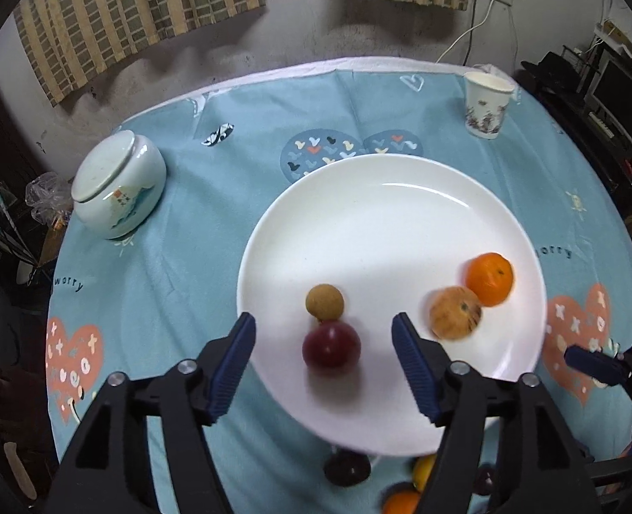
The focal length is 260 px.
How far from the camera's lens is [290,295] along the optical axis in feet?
0.676

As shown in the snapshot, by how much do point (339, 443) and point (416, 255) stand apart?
0.161 meters

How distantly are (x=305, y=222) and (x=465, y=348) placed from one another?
0.172 meters

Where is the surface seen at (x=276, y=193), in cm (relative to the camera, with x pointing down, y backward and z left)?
(-6.4, -25.8, 4.1)

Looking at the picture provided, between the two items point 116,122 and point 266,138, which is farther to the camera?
point 116,122

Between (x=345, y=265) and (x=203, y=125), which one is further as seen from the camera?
(x=203, y=125)

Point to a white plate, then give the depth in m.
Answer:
[390, 216], 0.231 m

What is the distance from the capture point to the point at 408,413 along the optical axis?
156 millimetres

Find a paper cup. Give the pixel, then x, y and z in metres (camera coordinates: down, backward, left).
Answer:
(485, 105), at (-0.191, -0.237, -0.215)

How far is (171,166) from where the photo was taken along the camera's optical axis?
0.947 feet

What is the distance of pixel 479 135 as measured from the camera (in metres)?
0.278

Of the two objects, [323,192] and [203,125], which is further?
[203,125]

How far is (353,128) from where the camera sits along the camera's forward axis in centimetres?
29.3

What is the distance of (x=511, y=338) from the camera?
0.163 m

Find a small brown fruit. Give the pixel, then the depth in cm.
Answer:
(324,301), 18.0 cm

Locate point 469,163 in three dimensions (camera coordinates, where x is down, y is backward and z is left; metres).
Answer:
(-0.111, -0.259, -0.184)

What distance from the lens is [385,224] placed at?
0.228 m

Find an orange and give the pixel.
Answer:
[490,278]

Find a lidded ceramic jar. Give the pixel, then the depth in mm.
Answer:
(119, 191), 209 mm

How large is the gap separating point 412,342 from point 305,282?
0.423 feet

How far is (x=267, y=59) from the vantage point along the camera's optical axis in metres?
0.700

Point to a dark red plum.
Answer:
[331,350]

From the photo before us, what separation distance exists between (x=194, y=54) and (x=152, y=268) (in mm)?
833
